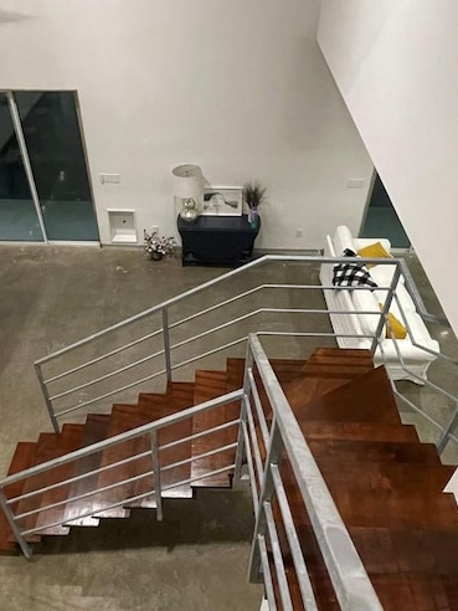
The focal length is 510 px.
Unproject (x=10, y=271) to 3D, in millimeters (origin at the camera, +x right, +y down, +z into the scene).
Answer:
(-2656, -414, 6090)

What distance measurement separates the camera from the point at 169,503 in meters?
3.97

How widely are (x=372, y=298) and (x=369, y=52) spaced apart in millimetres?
2261

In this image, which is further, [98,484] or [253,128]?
[253,128]

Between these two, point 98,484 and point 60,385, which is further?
point 60,385

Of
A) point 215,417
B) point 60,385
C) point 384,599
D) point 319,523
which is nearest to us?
point 319,523

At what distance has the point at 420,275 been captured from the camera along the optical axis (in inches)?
254

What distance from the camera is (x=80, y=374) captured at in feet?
16.3

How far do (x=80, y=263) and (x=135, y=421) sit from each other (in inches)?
120

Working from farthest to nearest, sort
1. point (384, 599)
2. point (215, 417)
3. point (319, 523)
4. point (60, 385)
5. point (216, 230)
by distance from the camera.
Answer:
point (216, 230) → point (60, 385) → point (215, 417) → point (384, 599) → point (319, 523)

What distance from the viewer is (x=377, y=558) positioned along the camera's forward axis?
1.88 meters

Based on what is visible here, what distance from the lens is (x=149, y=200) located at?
20.0 feet

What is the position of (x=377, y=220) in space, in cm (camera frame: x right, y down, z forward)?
(188, -108, 665)

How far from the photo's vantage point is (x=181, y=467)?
10.5 feet

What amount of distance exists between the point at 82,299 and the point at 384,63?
3.93m

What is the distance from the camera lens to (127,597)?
11.2 ft

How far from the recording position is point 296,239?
21.1ft

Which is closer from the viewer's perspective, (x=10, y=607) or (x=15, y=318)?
(x=10, y=607)

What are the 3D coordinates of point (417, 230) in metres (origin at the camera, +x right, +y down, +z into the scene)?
(0.95, -0.38, 2.66)

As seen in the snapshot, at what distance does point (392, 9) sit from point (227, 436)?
270 cm

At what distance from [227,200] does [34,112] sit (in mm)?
2368

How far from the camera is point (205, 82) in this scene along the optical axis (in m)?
5.25

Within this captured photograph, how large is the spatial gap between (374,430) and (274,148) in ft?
12.5
